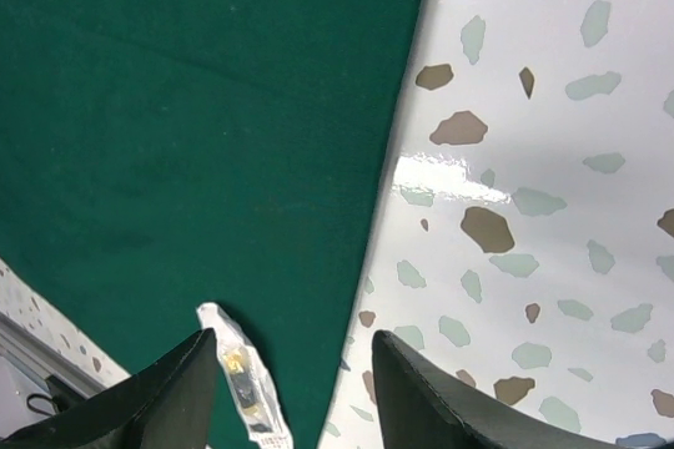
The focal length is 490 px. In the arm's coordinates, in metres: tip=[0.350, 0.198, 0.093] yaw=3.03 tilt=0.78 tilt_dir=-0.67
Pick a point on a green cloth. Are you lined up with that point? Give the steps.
Green cloth: pixel (159, 142)
Where the gripper would land if it went straight down: (422, 252)
Gap right in the picture: about -0.167 m
Gap up in the picture: about 0.023 m
Picture right, in the arm's axes = (cos(yaw), sin(yaw)) = (cos(3.03), sin(3.03)) = (-0.994, 0.111)
Picture up, in the arm's axes = (-sin(yaw), cos(yaw)) = (-0.111, -0.994)
Move = gap right * picture right + gap up * picture up = -0.167 * (-0.994, 0.111) + 0.023 * (-0.111, -0.994) = (0.163, -0.041) m
Target = tip + move = (0.350, 0.198) + (0.163, -0.041) = (0.513, 0.157) m
Length of the move = sqrt(0.163^2 + (-0.041)^2) = 0.168 m
Lined up (within 0.02 m)? 0.168 >= 0.02, so no
